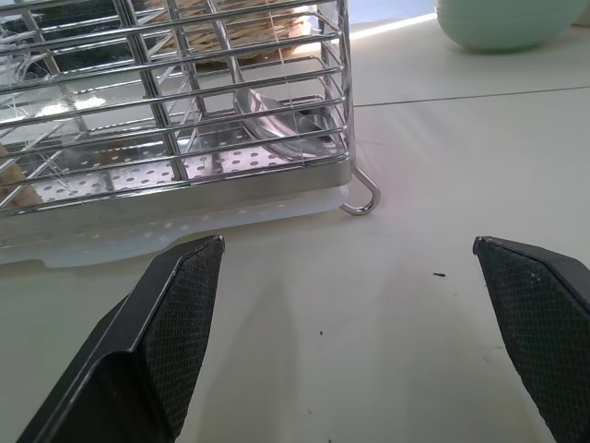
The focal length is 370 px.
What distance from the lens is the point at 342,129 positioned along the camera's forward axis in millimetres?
136

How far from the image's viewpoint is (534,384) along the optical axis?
7.4 cm

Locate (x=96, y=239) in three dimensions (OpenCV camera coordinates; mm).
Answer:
(-80, 7, 149)

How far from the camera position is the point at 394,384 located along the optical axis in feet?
0.300

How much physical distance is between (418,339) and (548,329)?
3.6 centimetres

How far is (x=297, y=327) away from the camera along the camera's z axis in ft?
0.363

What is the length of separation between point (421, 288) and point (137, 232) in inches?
4.37

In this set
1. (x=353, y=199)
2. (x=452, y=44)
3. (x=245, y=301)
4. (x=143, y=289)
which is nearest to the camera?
(x=143, y=289)

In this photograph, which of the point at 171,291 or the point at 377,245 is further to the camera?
the point at 377,245

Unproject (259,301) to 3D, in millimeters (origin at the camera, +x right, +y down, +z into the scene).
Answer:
(-10, 26, 120)

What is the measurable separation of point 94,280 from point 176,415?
0.287ft

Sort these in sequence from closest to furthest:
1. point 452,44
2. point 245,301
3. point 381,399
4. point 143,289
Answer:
point 143,289 → point 381,399 → point 245,301 → point 452,44

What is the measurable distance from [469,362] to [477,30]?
0.307m

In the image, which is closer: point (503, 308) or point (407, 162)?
point (503, 308)

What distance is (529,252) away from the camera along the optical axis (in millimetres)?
78

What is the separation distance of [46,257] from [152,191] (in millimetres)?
51

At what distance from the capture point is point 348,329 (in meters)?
0.108

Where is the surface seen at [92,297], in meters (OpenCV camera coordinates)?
(-0.070, 0.027, 0.129)

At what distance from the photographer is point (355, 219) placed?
0.147m

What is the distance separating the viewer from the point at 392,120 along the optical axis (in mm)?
222

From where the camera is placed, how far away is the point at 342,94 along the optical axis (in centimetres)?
13.4

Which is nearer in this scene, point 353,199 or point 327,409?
point 327,409

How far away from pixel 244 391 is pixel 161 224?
0.081 metres
